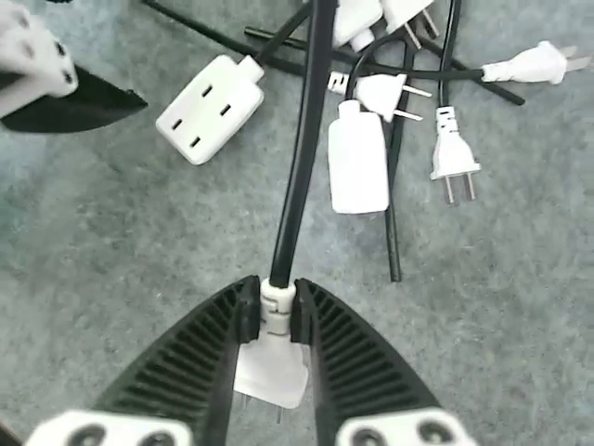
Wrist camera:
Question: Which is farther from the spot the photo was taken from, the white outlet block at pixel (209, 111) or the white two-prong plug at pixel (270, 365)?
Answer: The white outlet block.

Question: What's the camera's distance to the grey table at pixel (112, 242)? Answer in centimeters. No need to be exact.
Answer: 23cm.

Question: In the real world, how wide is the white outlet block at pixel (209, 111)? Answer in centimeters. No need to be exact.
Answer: 3cm.

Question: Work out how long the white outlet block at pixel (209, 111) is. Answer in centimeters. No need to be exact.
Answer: 6cm.

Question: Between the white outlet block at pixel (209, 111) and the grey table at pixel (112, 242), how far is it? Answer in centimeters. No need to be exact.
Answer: 9cm.

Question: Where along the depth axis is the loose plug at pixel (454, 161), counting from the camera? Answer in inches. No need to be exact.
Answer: 9in.

